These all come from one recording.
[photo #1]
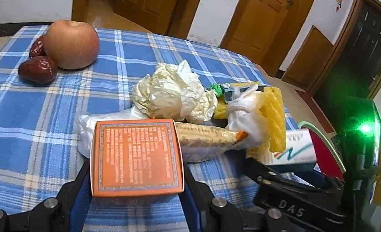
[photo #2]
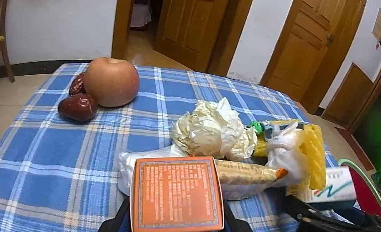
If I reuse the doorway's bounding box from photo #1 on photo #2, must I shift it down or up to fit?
Down.
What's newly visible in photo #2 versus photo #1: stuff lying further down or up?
Up.
